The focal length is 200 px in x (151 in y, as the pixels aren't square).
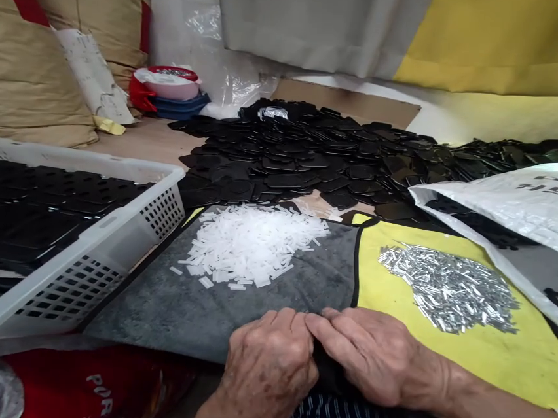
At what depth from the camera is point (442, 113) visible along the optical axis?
67.8 cm

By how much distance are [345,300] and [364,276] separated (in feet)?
0.194

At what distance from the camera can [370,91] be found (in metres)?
0.669

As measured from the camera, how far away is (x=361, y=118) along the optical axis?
29.77 inches

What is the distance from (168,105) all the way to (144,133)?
6.33 inches

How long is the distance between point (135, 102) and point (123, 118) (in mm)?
97

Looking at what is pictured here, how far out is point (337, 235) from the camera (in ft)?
1.146

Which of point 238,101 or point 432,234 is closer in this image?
point 432,234

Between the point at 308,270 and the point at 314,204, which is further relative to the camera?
the point at 314,204

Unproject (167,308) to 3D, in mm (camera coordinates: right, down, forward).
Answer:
(-134, 160, 251)

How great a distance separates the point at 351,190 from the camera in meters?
0.468

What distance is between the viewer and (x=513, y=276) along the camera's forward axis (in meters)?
0.296

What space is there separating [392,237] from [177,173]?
0.377 m

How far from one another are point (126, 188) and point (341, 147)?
500 millimetres

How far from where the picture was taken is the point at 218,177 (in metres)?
0.453

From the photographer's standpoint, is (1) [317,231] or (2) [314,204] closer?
(1) [317,231]

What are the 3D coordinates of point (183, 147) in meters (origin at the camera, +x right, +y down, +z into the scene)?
(-0.266, -0.229, 0.601)

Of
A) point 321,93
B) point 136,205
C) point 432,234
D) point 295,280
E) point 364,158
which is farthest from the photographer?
point 321,93

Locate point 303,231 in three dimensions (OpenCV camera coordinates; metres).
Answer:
(0.042, 0.052, 0.346)

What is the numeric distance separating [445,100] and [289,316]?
0.928 m

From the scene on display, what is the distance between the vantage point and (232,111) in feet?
2.423

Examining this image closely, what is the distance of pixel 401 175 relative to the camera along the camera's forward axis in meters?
0.483

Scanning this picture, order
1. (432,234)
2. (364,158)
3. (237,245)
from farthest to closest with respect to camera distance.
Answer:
(364,158) → (432,234) → (237,245)
